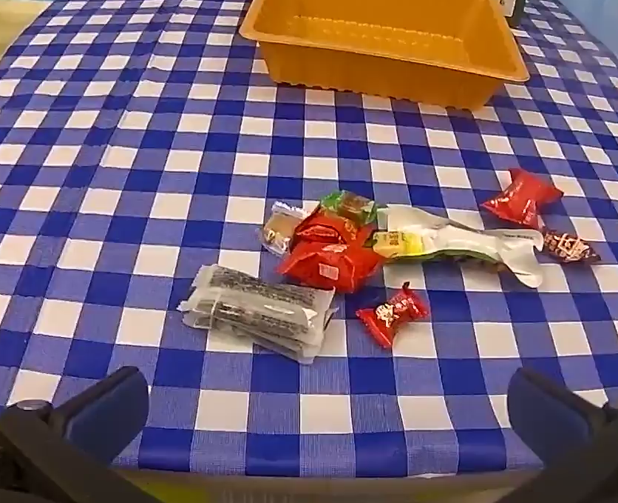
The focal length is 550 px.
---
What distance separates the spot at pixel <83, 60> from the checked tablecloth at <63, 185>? 0.207 m
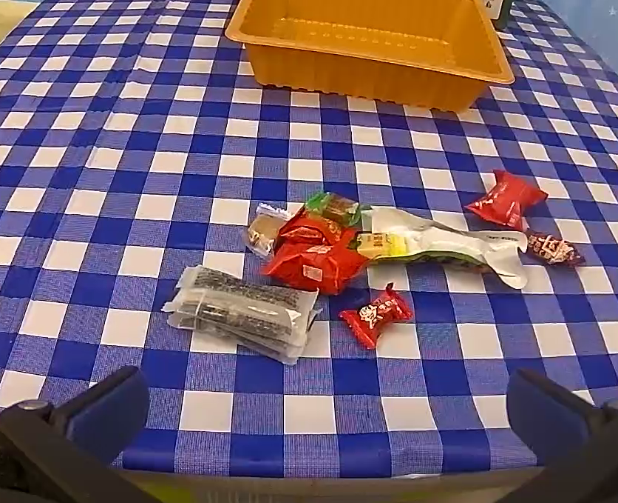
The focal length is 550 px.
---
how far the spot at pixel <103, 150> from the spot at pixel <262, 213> 0.156 m
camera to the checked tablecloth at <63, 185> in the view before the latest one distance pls 0.406 m
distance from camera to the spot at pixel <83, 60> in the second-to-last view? 0.537 m
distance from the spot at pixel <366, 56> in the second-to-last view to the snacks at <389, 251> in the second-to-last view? 0.205 m
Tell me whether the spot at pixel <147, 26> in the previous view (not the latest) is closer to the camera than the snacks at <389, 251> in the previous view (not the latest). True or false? false
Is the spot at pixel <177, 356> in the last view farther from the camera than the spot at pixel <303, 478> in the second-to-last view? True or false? true
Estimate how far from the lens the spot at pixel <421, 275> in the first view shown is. 0.369 m
